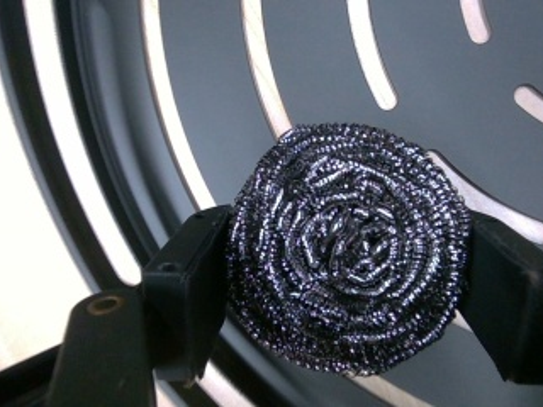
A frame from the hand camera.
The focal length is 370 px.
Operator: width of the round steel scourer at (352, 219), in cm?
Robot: Best guess: 5.2 cm.
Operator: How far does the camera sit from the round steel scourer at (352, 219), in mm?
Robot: It's about 79 mm away.
